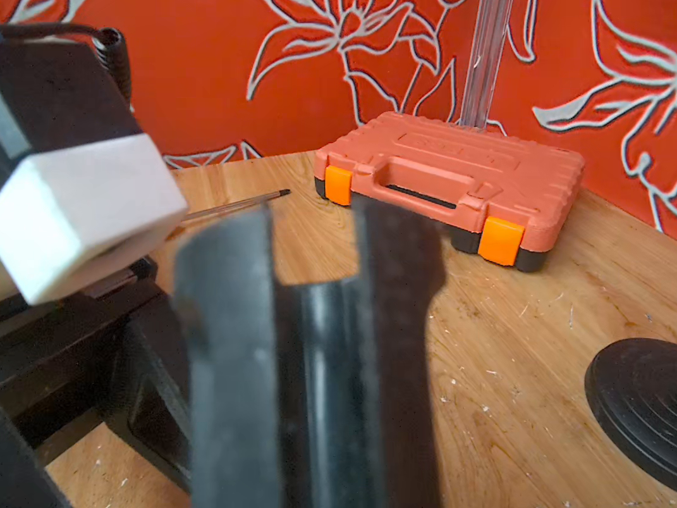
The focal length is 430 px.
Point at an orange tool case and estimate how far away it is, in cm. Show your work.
Location: (491, 185)
Edges: (324, 147), (566, 216)
Span in the image = sqrt((566 - 324)**2 + (216 - 147)**2) = 252 px
Actual span ~ 26.8 cm
Distance = focal length * actual span / span in the image = 430 * 26.8 / 252 = 45.7 cm
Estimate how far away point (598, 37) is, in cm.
54.2
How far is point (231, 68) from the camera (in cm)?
60.7
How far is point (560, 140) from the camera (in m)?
0.621
